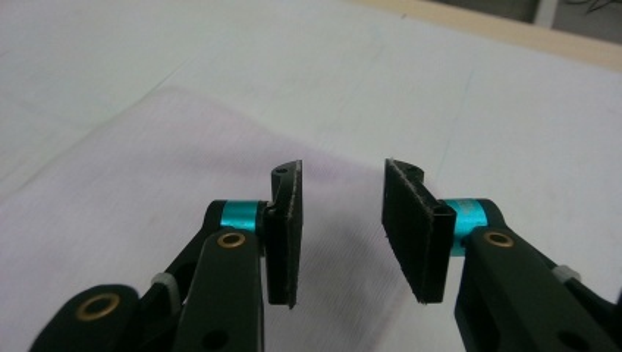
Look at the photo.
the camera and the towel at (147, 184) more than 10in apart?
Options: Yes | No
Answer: No
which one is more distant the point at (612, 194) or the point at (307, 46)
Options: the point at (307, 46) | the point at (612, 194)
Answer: the point at (307, 46)
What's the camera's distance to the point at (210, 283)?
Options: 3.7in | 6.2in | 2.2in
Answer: 2.2in
